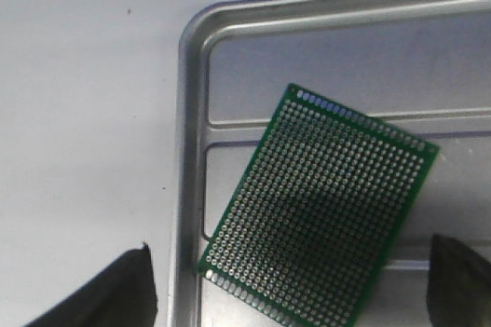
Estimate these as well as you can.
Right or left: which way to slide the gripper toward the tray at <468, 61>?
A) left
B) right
B

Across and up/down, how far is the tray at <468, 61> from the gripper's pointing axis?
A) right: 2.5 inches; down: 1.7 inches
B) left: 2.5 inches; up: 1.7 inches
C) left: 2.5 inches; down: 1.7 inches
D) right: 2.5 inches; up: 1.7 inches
D

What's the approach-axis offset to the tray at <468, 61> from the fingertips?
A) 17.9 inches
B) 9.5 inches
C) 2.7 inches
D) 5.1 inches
C

